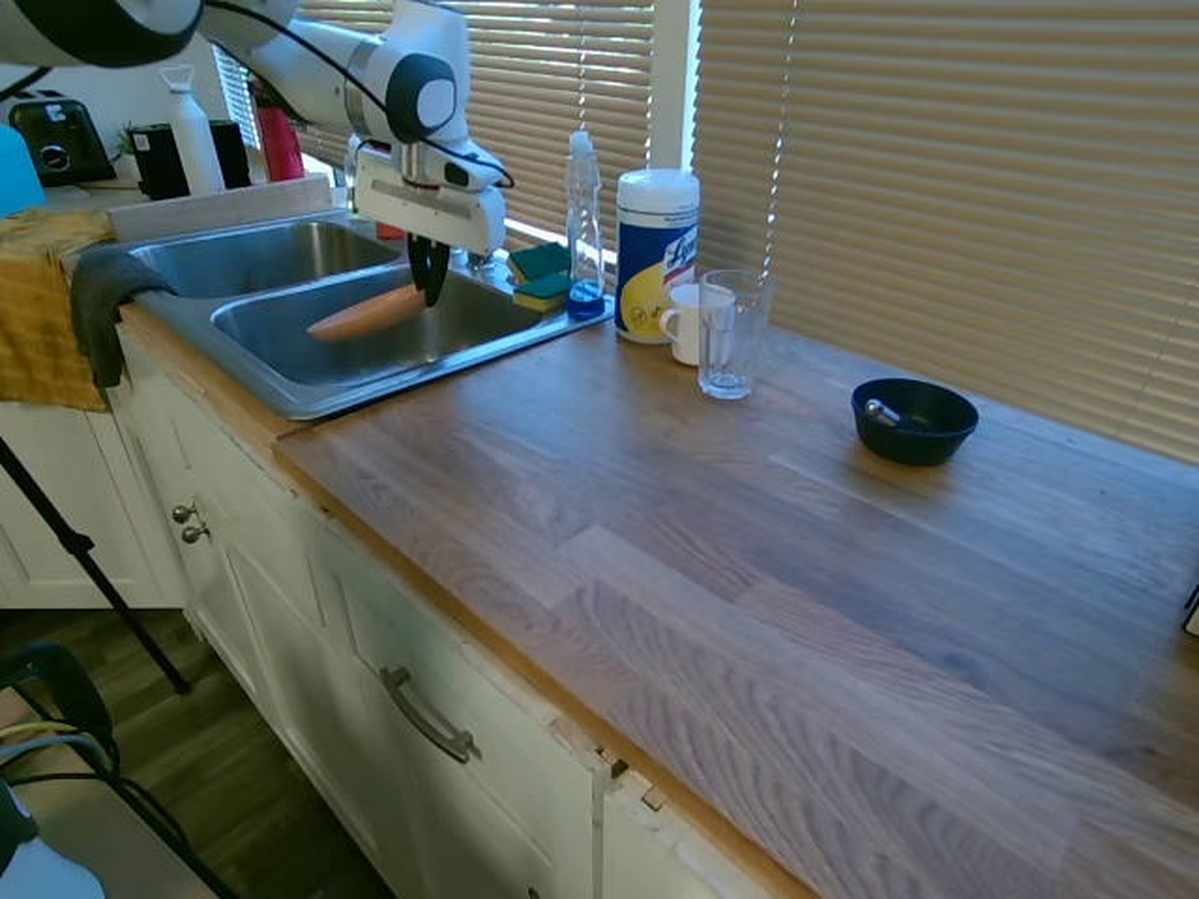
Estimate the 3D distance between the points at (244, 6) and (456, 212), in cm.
38.2
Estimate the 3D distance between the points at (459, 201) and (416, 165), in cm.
6.0
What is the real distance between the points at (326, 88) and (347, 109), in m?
0.025
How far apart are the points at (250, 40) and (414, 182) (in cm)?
32.6
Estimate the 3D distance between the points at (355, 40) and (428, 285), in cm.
30.2
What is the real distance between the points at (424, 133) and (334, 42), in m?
0.114
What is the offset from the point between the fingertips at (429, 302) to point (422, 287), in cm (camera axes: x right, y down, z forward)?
-0.5, -1.5, -2.1
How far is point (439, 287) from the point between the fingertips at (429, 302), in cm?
2.7
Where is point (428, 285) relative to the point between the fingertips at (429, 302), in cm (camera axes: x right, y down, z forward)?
0.4, -1.6, -2.6
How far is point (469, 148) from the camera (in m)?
0.853
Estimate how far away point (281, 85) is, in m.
0.721
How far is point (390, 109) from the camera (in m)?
0.710
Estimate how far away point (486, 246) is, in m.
0.875
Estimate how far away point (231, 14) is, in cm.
50.0
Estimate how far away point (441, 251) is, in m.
0.921
